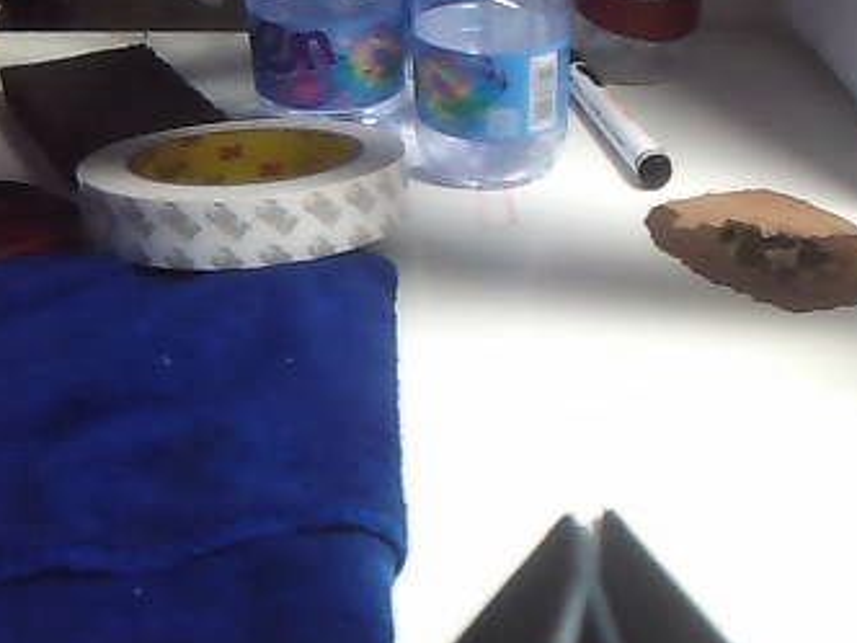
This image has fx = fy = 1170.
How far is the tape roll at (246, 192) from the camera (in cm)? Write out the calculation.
Actual span ≈ 10.6 cm
Edge pixels: (84, 211), (402, 179)
Span in the image = sqrt((402 - 84)^2 + (211 - 179)^2) = 320 px
Depth = focal length * actual span / span in the image = 1170 * 10.6 / 320 = 38.8 cm
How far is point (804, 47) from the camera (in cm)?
63.4
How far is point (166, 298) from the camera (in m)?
0.37
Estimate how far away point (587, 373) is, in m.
0.38
